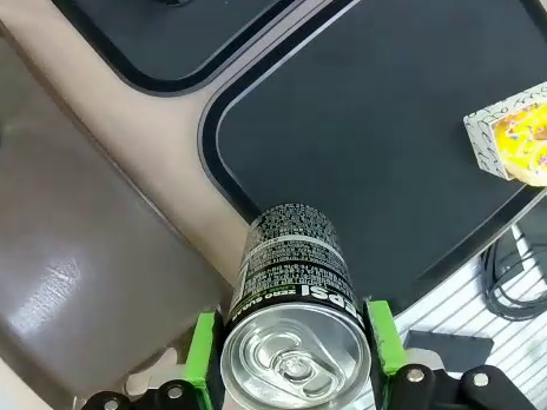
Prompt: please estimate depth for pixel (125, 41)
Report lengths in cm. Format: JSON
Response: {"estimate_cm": 33.7}

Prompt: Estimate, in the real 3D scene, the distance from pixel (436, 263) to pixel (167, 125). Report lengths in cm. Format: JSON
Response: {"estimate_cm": 28.7}

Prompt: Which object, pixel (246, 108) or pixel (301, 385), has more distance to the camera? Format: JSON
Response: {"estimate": "pixel (246, 108)"}

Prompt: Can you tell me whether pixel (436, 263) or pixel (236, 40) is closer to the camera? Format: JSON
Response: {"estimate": "pixel (236, 40)"}

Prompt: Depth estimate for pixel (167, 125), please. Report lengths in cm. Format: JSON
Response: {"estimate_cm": 35.9}

